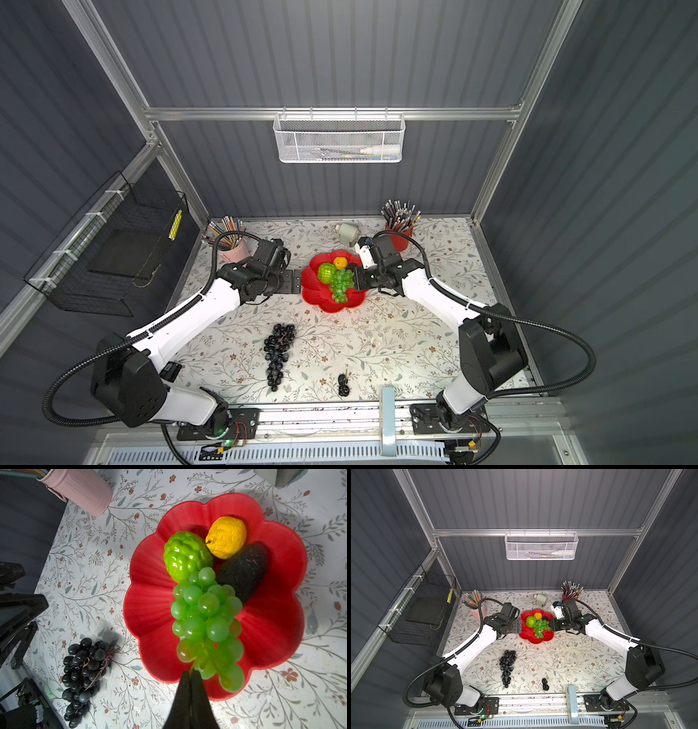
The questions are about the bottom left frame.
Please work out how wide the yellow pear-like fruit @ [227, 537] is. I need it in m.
Something like 0.048 metres.
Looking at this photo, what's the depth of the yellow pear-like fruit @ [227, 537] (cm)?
I'd estimate 18.0 centimetres.
